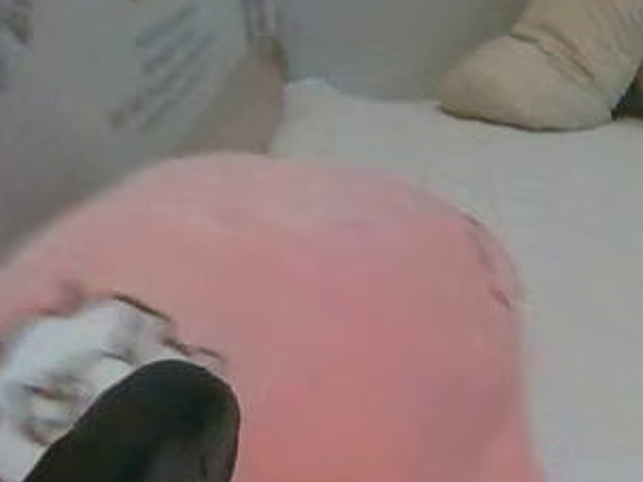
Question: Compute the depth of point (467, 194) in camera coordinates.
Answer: about 85.5 centimeters

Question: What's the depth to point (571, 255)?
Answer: about 71.8 centimeters

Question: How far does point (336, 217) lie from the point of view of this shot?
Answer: about 39.8 centimeters

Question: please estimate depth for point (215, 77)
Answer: about 85.5 centimeters

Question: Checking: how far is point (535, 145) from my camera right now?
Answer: about 102.3 centimeters

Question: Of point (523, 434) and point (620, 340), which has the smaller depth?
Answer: point (523, 434)

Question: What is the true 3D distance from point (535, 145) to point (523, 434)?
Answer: about 73.2 centimeters

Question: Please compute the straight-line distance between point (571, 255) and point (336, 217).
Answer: about 38.1 centimeters

